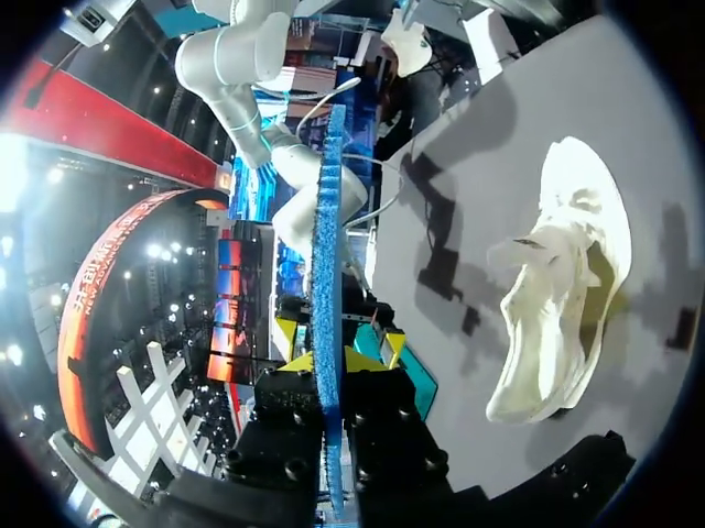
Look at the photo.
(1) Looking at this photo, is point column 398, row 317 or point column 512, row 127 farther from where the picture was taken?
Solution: Point column 398, row 317.
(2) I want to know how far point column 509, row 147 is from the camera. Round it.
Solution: Roughly 26 centimetres.
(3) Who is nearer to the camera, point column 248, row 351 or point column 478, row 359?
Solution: Point column 478, row 359.
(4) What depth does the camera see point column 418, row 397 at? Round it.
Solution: Roughly 42 centimetres.
